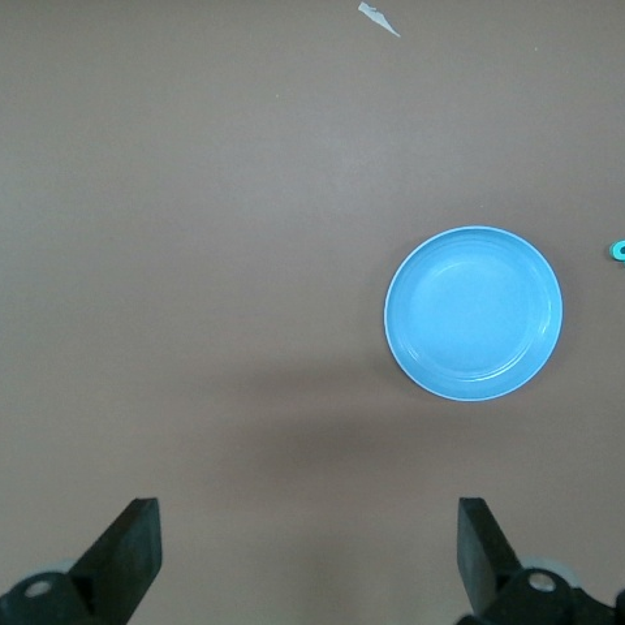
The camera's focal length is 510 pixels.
Side to side, the width of the blue plate near (473, 302) is about 20cm.
The range from the camera to the blue plate near (473, 302) is 57cm.
